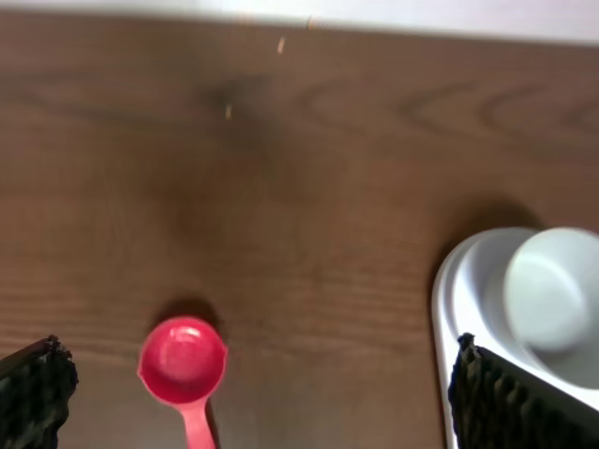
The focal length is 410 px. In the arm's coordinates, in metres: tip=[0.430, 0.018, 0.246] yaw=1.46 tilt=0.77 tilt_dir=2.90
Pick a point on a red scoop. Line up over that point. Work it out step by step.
Red scoop: pixel (182, 354)
Spot straight below the gripper: (224, 357)
Error right in the picture: about -0.033 m
Error up in the picture: about 0.002 m
Picture right, in the arm's axes = (cos(yaw), sin(yaw)) = (cos(1.46), sin(1.46)) = (0.111, 0.994)
Picture up, in the arm's axes = (-sin(yaw), cos(yaw)) = (-0.994, 0.111)
Move = error right * picture right + error up * picture up = -0.033 * (0.111, 0.994) + 0.002 * (-0.994, 0.111) = (-0.006, -0.033) m
New position = tip + move = (0.430, 0.018) + (-0.006, -0.033) = (0.424, -0.015) m
Distance to move = sqrt((-0.006)^2 + (-0.033)^2) = 0.034 m
Lined up before the move (within 0.02 m)? 0.034 >= 0.02, so no
